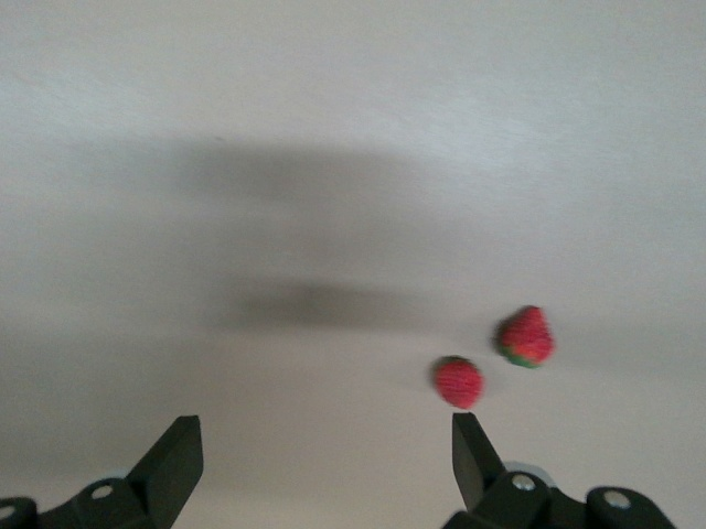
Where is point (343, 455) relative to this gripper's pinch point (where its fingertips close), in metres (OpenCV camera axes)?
(0.002, 0.083, 0.157)

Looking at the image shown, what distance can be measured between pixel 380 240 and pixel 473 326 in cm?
8.6

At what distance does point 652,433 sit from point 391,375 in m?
0.19

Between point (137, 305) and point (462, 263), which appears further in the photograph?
point (137, 305)

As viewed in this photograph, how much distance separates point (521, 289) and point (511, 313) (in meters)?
0.02

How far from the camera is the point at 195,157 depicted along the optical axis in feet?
0.90

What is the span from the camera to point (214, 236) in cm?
28.5

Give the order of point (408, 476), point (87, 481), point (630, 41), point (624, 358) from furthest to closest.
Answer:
point (87, 481) > point (408, 476) > point (624, 358) > point (630, 41)

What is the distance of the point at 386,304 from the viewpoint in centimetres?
28.8

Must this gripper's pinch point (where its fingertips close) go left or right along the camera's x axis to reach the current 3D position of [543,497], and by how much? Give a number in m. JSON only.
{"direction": "right", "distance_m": 0.054}

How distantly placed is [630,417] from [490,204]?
0.598 ft

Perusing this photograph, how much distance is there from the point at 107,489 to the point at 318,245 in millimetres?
194

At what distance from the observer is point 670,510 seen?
12.23 inches

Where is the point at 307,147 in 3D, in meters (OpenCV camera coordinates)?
(-0.030, -0.074, 0.266)

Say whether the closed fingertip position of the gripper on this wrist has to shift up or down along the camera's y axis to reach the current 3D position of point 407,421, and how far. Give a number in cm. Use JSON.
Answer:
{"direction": "down", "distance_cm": 5.3}

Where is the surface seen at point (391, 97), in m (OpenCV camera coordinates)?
(0.021, -0.101, 0.255)

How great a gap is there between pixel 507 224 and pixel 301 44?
16.6 centimetres

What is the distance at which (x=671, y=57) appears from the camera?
9.38 inches

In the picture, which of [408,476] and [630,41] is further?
[408,476]

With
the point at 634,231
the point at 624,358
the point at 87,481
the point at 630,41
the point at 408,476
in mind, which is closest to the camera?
the point at 630,41

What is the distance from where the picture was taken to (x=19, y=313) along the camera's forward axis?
0.31m

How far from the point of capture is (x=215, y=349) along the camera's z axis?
1.006 ft

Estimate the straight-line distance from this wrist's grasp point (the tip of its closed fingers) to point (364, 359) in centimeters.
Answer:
13.7

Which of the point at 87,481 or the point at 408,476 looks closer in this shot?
the point at 408,476

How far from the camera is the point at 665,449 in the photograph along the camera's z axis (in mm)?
298

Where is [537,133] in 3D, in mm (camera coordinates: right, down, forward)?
(109, -79, 254)

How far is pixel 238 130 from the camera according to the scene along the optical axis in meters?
0.27
